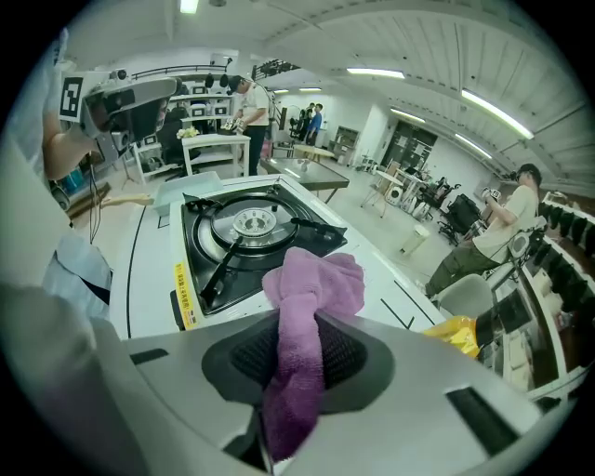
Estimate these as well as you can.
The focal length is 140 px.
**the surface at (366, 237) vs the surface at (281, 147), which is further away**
The surface at (281, 147).

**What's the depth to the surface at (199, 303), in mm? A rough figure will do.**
117 millimetres.

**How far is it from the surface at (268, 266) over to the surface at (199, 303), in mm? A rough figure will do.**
86 millimetres.

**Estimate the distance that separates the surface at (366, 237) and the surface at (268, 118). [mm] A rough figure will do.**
2279 millimetres.

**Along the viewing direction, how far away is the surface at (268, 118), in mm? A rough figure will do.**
1693 millimetres.

